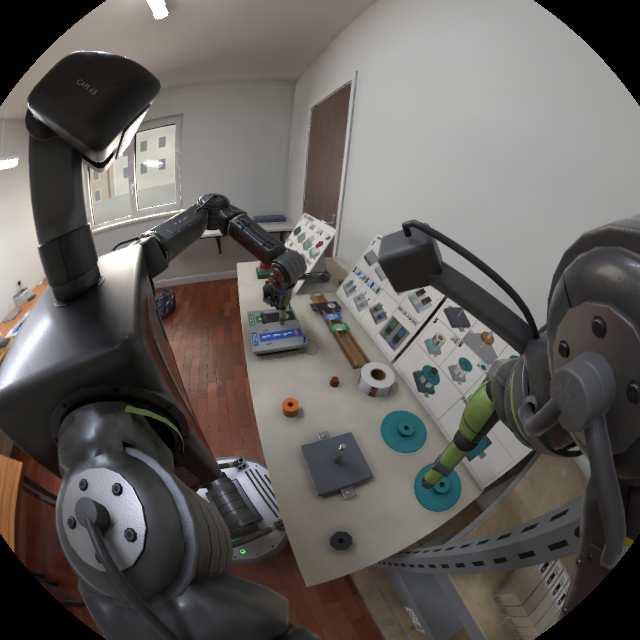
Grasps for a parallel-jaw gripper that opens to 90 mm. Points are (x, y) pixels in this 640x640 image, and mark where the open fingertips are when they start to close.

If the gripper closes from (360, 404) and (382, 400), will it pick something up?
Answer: No

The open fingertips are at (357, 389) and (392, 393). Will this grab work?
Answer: Yes

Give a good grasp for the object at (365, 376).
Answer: [[357, 375], [381, 398]]

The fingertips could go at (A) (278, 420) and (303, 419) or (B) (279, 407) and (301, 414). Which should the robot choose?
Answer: B

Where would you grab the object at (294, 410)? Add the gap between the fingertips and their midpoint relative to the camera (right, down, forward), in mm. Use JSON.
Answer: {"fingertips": [[278, 409], [303, 409]], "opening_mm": 55, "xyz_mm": [-65, 199, 486]}

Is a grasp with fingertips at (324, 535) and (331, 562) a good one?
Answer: No

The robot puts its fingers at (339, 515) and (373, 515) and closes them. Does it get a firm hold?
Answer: No

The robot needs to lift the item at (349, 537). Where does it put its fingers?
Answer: [[338, 527], [341, 555]]

